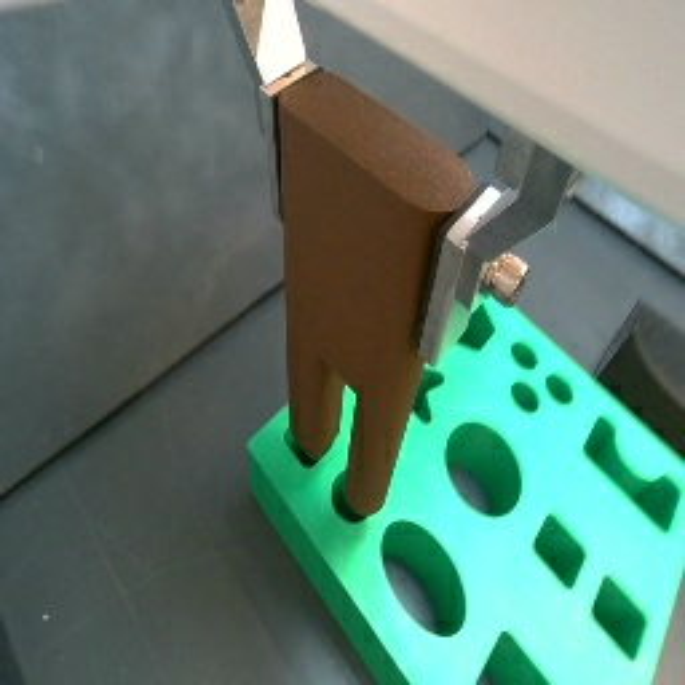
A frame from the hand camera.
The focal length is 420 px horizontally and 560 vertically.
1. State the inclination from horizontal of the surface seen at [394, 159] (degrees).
6°
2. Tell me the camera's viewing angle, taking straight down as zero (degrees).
41°
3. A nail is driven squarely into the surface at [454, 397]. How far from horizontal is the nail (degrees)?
89°
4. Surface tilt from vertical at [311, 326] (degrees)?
3°
